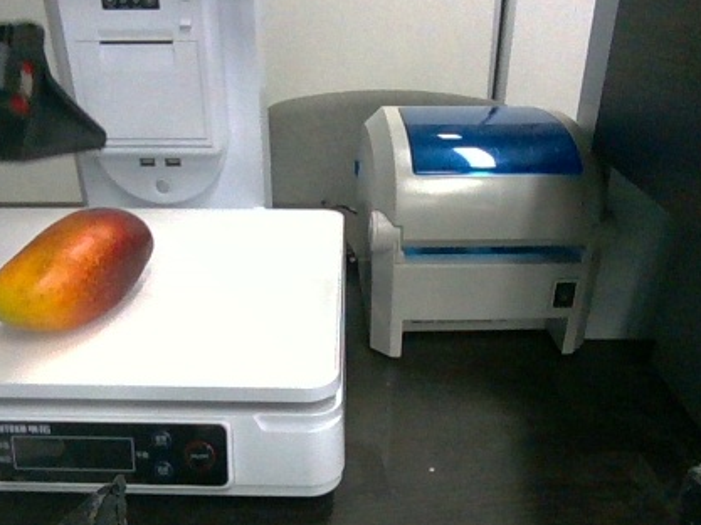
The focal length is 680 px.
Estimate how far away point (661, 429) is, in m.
0.47
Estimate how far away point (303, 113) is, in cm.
103.9
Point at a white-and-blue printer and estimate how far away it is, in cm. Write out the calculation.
Location: (479, 217)
Edges: (365, 231), (600, 227)
Span in the image = sqrt((600 - 365)^2 + (231 - 227)^2) = 235 px
True span: about 17.3 cm
Depth = focal length * true span / span in the image = 680 * 17.3 / 235 = 50.1 cm
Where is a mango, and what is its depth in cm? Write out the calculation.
Location: (71, 268)
Edges: (38, 234), (107, 314)
Span in the image = sqrt((107 - 38)^2 + (314 - 234)^2) = 106 px
True span: about 6.1 cm
Depth = focal length * true span / span in the image = 680 * 6.1 / 106 = 39.1 cm
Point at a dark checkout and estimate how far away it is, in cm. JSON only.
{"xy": [505, 438], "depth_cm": 46.6}
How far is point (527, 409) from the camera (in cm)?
49.3
